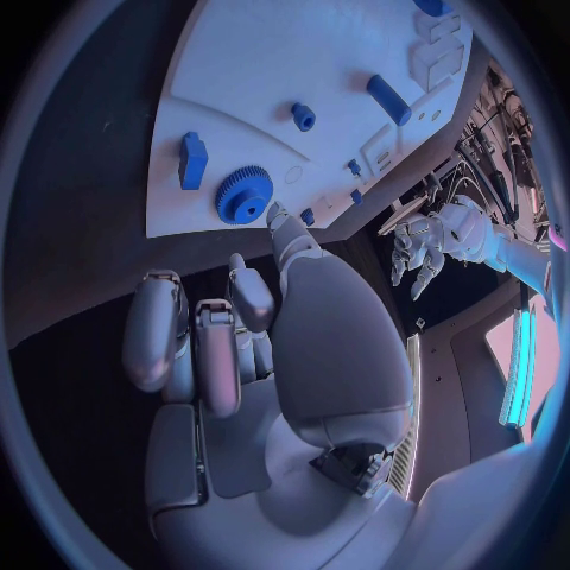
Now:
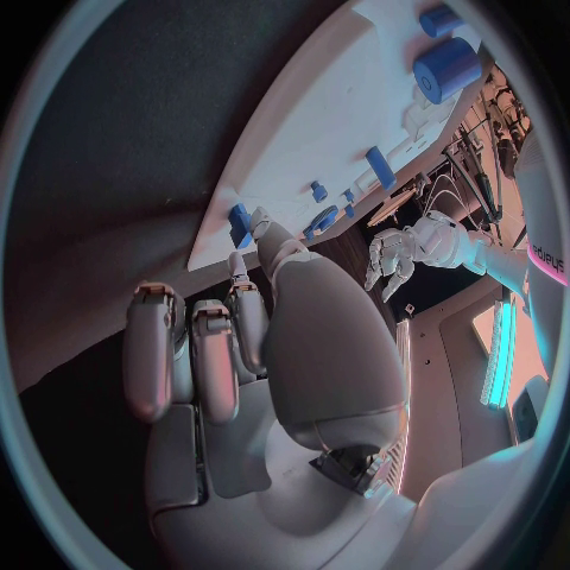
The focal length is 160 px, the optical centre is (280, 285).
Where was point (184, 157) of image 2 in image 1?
[117, 66]
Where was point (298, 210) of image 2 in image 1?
[288, 173]
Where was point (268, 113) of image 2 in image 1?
out of view
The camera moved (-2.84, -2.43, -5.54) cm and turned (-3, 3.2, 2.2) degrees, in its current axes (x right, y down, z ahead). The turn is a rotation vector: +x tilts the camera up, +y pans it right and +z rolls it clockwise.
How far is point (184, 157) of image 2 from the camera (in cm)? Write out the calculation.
In image 1: (117, 66)
Lens distortion: too large to triangulate
Depth by eye ≈ 6.7 cm
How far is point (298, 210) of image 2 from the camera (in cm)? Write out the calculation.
In image 1: (288, 173)
Lens distortion: too large to triangulate
Depth by eye ≈ 20.7 cm
